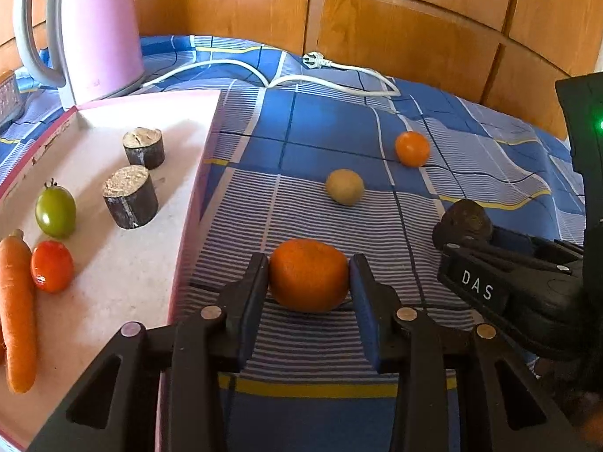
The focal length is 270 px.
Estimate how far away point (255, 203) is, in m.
0.186
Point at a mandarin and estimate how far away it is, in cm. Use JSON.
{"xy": [309, 274], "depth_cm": 11.1}
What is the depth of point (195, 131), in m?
0.237
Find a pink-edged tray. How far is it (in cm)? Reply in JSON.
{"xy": [142, 280], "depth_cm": 12.3}
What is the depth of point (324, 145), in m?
0.260
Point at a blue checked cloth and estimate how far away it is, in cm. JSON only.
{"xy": [464, 165], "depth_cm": 27.3}
